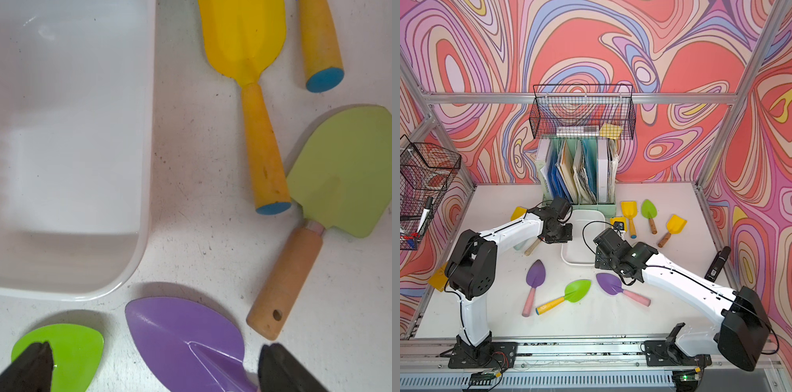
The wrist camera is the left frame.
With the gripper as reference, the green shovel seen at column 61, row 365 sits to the left.
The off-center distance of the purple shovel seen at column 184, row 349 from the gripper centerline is 2 centimetres to the right.
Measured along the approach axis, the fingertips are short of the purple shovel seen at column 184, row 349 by 9 centimetres.
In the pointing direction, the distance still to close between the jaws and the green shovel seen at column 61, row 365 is 9 centimetres.
